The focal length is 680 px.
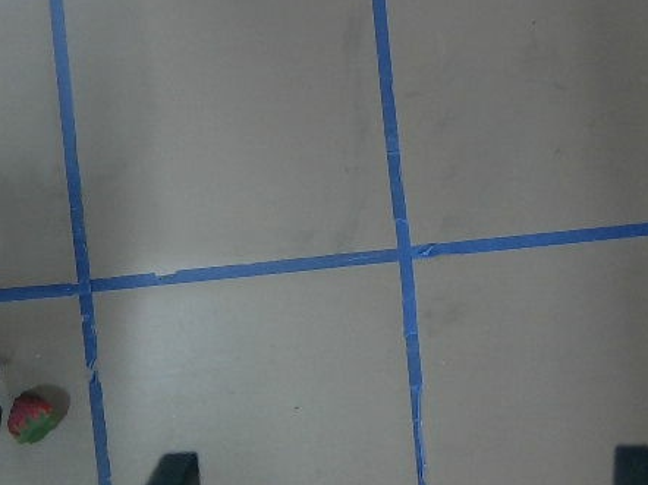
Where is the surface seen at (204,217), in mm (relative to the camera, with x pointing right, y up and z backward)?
(-90, 19, -520)

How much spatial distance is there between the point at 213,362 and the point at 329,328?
92 mm

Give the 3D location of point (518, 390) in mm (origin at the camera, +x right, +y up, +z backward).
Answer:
(148, -113, -518)

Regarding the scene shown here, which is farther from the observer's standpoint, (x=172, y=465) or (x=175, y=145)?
(x=175, y=145)

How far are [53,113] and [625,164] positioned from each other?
434 mm

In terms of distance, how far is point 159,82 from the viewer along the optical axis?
51.5cm

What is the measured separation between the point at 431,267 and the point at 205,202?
17.8 cm

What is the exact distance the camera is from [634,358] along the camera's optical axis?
1.685 feet

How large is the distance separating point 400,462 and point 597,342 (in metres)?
0.18

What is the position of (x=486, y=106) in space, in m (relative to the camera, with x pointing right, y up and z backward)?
(0.122, 0.103, -0.507)

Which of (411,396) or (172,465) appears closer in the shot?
(172,465)

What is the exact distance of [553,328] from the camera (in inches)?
20.27

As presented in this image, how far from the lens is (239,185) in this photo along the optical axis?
51.8cm

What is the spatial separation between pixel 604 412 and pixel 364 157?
0.27 m

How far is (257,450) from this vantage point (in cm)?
52.8

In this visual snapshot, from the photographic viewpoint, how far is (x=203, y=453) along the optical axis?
52.9cm

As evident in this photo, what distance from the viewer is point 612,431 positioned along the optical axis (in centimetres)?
51.7

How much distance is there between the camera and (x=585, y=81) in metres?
0.50

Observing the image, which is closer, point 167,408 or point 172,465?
point 172,465

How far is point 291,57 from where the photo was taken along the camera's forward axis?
51.1 cm

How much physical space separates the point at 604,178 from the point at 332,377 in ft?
0.84
